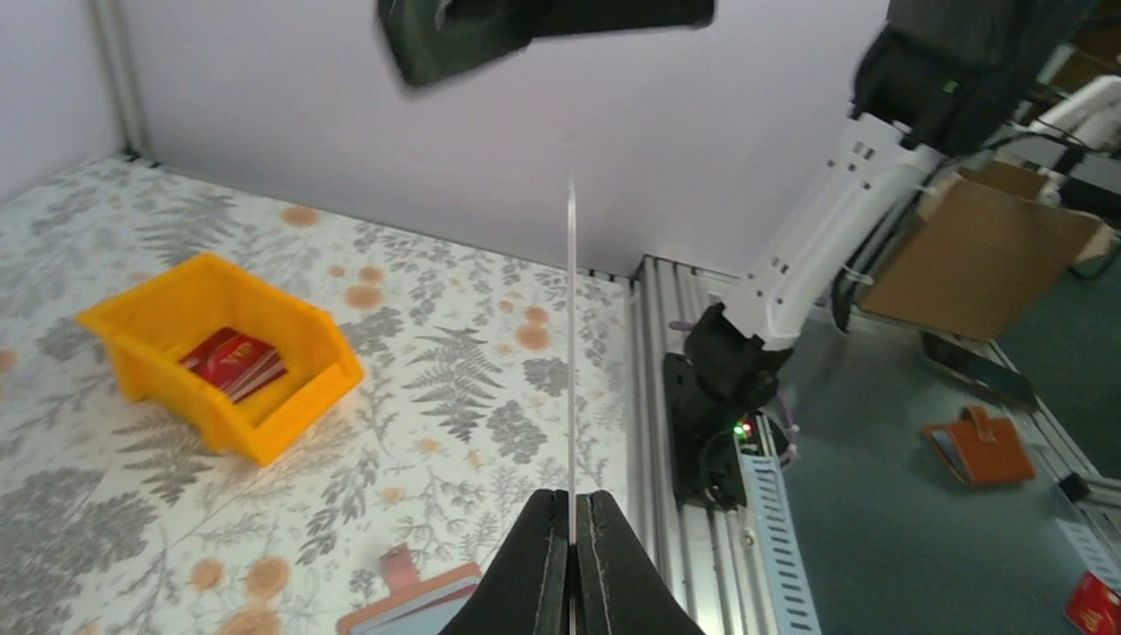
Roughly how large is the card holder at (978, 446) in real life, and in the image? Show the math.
Physical size: about 8.6 cm
Edge pixels: (961, 413), (994, 483)
Size in pixels = sqrt((994 - 961)^2 + (483 - 413)^2) = 77 px
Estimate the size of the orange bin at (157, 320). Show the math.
Physical size: about 18.5 cm
Edge pixels: (124, 292), (321, 413)
Size in pixels = sqrt((321 - 124)^2 + (413 - 292)^2) = 231 px
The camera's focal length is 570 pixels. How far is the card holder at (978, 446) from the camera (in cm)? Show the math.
Distance = focal length * physical size / size in pixels = 570 * 8.6 / 77 = 63.7 cm
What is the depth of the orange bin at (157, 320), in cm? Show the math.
Distance = focal length * physical size / size in pixels = 570 * 18.5 / 231 = 45.6 cm
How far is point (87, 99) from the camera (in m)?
0.697
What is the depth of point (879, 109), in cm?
41.0
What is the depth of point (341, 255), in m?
0.687
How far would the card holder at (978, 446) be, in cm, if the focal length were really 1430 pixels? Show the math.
Distance = focal length * physical size / size in pixels = 1430 * 8.6 / 77 = 159.7 cm
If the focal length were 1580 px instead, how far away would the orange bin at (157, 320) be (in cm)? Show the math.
Distance = focal length * physical size / size in pixels = 1580 * 18.5 / 231 = 126.5 cm
